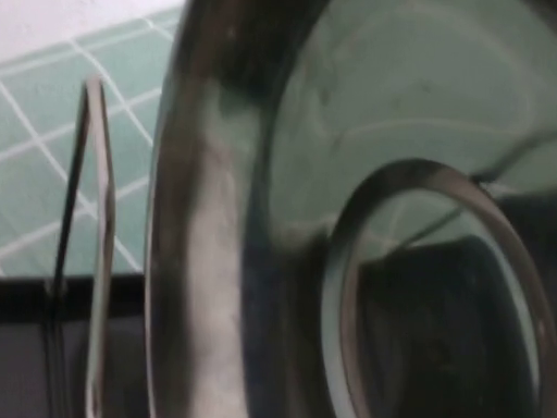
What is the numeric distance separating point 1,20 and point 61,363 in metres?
0.19

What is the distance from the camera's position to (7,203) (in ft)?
1.04

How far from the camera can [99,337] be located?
30.1cm

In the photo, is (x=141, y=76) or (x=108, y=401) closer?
(x=108, y=401)

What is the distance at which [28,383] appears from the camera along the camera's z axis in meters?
0.28

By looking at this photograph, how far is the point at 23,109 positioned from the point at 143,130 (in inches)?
2.46

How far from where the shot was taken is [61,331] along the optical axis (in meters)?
0.30

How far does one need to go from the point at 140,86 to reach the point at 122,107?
0.066 feet

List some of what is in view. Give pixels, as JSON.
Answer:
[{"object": "shiny lid", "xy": [264, 155]}]

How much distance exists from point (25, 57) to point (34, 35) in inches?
0.57

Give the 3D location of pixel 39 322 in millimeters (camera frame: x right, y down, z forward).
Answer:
(-107, 51, 296)

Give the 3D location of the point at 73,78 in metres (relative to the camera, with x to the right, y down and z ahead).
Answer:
(-0.116, -0.074, 0.375)

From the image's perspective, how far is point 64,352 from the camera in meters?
0.29

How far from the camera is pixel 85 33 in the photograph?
0.39 meters

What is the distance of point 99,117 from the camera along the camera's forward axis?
14.24 inches

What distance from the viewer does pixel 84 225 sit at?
32.7cm

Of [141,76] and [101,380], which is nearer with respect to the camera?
[101,380]
